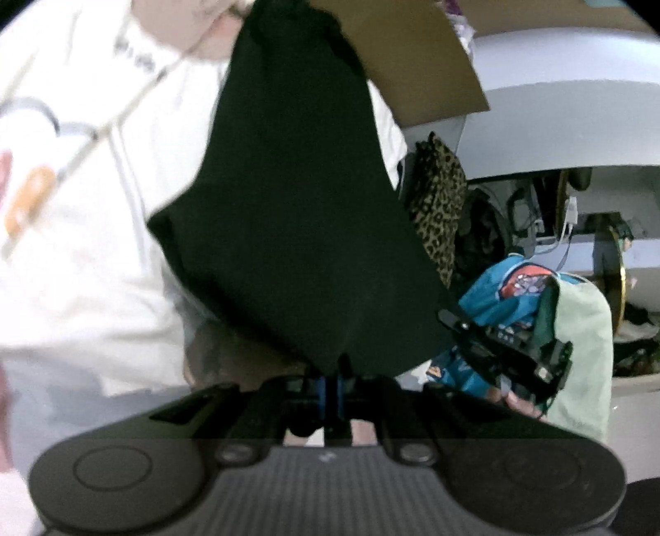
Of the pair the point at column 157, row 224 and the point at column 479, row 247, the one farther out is the point at column 479, row 247.
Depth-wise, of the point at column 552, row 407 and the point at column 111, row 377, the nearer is the point at column 111, row 377.
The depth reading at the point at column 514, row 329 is 0.552 meters.
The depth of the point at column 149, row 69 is 0.168 meters.
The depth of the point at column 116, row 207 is 0.163 meters.
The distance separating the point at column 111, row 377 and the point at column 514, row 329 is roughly 0.669 meters.
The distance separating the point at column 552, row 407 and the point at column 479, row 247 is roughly 0.410 meters.
